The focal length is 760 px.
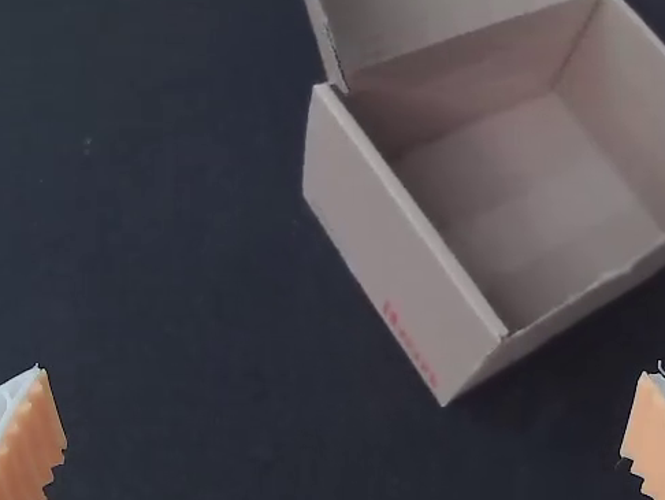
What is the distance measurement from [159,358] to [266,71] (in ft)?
0.566

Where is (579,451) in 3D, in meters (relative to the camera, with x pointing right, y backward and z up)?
(0.115, -0.327, -0.094)

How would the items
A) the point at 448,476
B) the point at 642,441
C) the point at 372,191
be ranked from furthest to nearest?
1. the point at 448,476
2. the point at 372,191
3. the point at 642,441

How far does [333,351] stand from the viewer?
33.9cm

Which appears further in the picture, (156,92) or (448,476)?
(156,92)

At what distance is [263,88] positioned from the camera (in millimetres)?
403

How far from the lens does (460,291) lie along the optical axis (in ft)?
0.840

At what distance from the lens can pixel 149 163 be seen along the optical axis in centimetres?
37.4

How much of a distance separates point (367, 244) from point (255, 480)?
112mm

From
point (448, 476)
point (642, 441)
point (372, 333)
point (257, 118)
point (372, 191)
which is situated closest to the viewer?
point (642, 441)

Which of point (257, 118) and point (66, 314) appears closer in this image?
point (66, 314)

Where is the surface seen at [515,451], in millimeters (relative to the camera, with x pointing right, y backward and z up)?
(83, -324, -91)

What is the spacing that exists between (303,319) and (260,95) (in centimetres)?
13.1

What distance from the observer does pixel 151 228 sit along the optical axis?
1.174ft

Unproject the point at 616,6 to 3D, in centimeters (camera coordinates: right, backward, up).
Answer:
(14.3, -34.1, 12.5)

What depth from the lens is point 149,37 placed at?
0.414m

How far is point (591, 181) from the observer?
39.6cm

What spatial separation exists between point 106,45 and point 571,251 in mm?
284

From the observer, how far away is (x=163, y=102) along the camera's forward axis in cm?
39.3

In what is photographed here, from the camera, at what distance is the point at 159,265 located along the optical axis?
35.0 cm

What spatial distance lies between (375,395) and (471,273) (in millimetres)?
78

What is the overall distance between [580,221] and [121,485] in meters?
0.265
